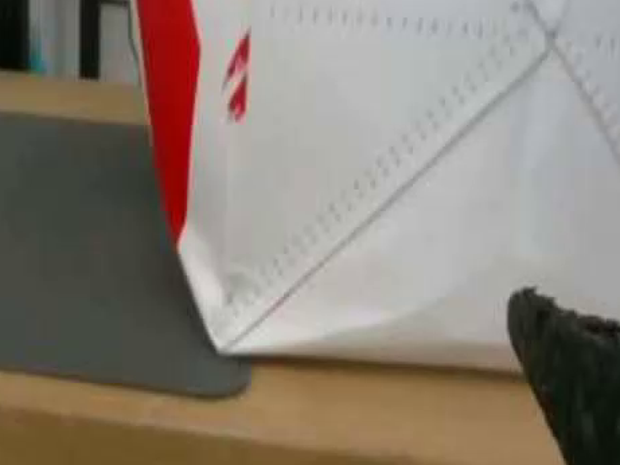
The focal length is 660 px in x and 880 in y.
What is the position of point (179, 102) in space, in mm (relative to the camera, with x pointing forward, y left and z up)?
(261, 53, 39)

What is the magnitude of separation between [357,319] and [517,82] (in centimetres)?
8.2

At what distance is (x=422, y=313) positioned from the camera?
0.853 ft

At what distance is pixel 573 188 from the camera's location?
0.257 meters

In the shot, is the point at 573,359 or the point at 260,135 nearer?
the point at 573,359

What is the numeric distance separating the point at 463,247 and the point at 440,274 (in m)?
0.011

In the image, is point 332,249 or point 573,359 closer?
point 573,359

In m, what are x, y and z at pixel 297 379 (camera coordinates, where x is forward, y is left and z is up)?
(0.253, 0.005, -0.043)

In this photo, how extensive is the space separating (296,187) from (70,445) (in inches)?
4.20

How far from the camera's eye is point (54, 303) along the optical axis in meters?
0.273

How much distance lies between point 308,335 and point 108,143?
13.14 inches

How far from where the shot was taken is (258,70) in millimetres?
238

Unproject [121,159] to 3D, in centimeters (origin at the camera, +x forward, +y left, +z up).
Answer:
(49.3, 14.5, 4.3)

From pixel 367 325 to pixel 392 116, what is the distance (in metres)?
0.060

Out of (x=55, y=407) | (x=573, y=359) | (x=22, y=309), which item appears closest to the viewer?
(x=573, y=359)

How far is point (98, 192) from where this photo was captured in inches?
16.21

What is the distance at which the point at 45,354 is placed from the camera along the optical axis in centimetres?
23.6

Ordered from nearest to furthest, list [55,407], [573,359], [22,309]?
[573,359] < [55,407] < [22,309]

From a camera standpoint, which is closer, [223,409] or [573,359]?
[573,359]

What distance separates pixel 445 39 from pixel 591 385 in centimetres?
14.3

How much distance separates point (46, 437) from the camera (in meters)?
0.212

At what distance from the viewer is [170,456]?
21.7 centimetres

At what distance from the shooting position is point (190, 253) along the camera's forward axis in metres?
0.262
